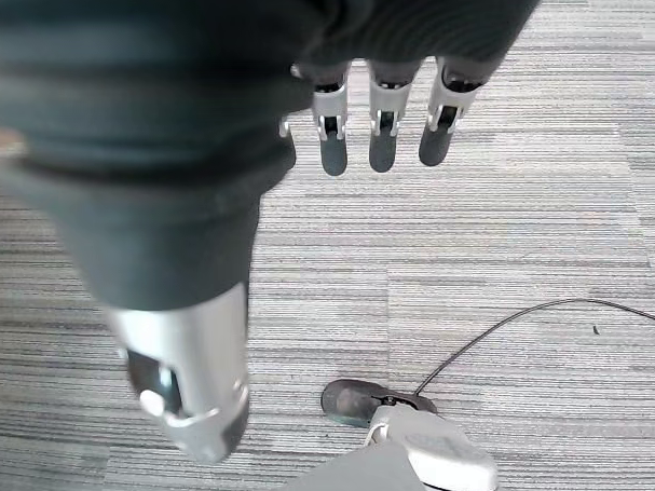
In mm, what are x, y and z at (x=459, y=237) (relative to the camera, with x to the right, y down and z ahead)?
(224, -12, 589)

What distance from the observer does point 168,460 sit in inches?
19.68

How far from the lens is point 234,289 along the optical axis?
0.072 metres

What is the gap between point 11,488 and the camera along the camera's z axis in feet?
1.626

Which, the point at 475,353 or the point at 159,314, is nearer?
the point at 159,314

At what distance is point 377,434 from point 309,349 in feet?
0.724

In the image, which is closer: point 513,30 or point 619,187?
point 513,30

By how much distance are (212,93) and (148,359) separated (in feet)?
0.178

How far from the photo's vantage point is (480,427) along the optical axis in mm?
497

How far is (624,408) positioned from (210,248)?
2.205 ft

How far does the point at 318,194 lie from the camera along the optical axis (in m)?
0.629

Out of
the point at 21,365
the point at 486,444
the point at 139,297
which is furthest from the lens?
the point at 21,365

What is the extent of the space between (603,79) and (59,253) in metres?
1.063

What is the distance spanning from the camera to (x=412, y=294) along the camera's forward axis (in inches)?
22.17

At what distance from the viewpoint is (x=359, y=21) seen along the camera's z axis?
70 millimetres

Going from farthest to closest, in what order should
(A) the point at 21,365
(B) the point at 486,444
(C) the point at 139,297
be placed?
(A) the point at 21,365 → (B) the point at 486,444 → (C) the point at 139,297

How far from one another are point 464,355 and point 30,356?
28.26 inches

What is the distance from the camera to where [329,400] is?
0.499 m

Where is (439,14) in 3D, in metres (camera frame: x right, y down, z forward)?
(0.023, -0.047, 0.073)

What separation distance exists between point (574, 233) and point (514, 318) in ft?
0.597

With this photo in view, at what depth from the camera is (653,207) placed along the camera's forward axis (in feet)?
1.926

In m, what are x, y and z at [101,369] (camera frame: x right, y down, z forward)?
(-0.372, 0.205, 0.545)

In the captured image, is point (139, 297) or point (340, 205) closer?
point (139, 297)
